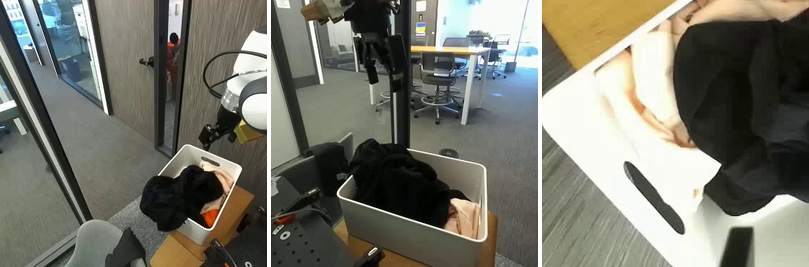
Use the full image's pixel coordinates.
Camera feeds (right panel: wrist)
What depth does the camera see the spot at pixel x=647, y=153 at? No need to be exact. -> 0.54 m.
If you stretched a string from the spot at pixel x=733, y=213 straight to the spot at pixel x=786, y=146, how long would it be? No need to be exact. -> 0.19 m.
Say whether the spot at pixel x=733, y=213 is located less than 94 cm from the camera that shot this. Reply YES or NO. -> YES.
